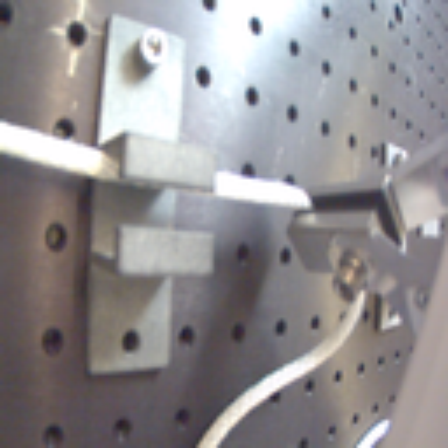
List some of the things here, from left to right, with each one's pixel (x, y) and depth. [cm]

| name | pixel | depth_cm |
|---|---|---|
| metal mounting bracket | [138, 250] | 9.2 |
| metal screw | [152, 43] | 11.7 |

